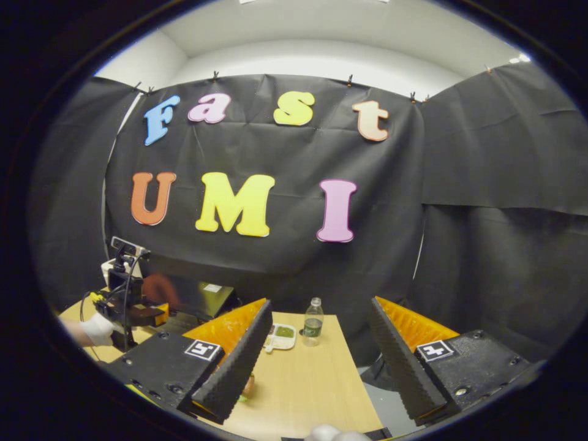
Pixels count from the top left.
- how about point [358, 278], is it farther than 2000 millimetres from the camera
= no
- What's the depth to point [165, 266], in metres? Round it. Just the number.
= 0.85
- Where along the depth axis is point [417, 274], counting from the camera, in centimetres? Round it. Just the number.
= 81
